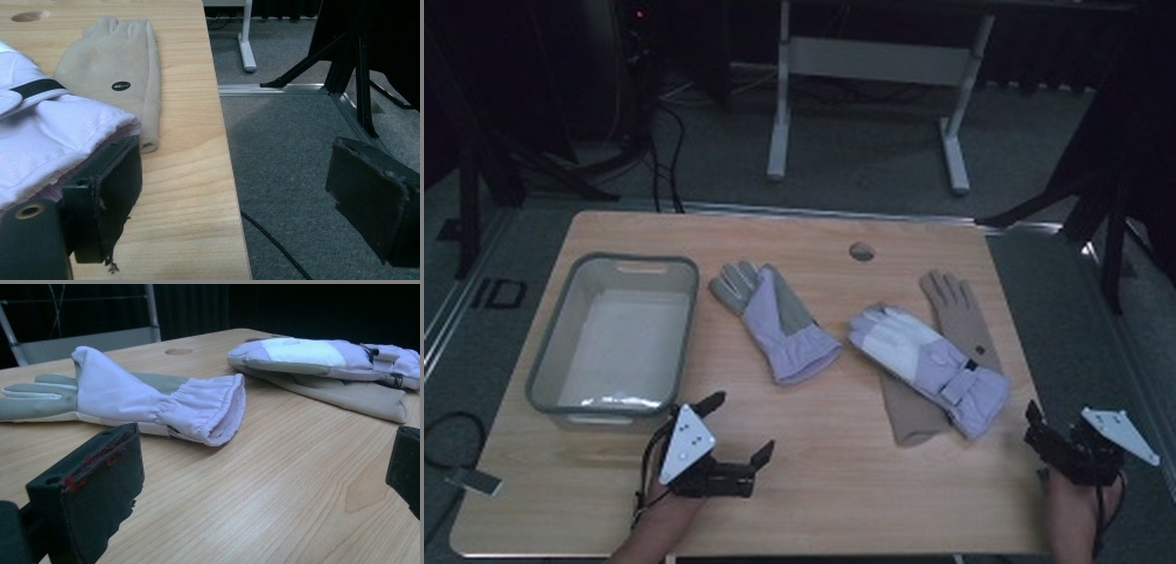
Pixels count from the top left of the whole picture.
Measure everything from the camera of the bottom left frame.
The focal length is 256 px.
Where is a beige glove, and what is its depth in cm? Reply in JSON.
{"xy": [351, 395], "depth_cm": 30.3}
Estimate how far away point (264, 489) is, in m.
0.181
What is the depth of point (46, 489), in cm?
5.5
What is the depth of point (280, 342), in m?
0.315
